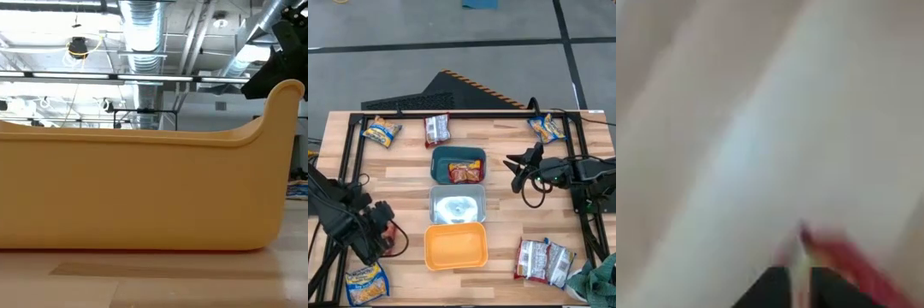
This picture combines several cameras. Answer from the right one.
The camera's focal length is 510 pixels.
Prompt: The point at x=707, y=60 — depth?
Response: Approx. 251 mm

Prompt: Guess how far the point at x=813, y=0 is from the lens.
Response: Approx. 243 mm

Prompt: Find the depth of the point at x=682, y=126.
Response: Approx. 254 mm

Prompt: How far is the point at x=707, y=60 away from the point at x=623, y=44?
Response: Approx. 44 mm

Prompt: The point at x=893, y=8 is how far from the camera?
Response: Approx. 238 mm

Prompt: Give me the range from the camera to the point at x=623, y=44.
Response: Approx. 256 mm

Prompt: How far back from the lens is the point at x=780, y=263?
Response: Approx. 249 mm

Prompt: Measure how far the point at x=780, y=263 and the point at x=774, y=44 are from each other.
Response: Approx. 105 mm

